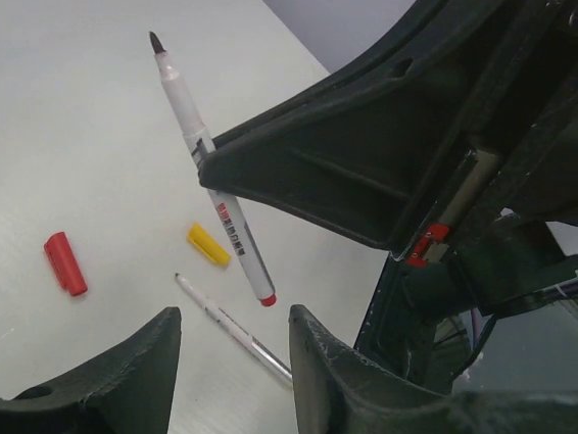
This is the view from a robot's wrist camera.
[request] Pulling the red cap at (59, 253) toward the side edge of the photo it's farthest from: right or left?
[reply] right
[request] Splitting the image with a vertical line between the yellow cap at (200, 239) and the red cap at (59, 253), is the yellow cap at (200, 239) in the right or left part?
[reply] right
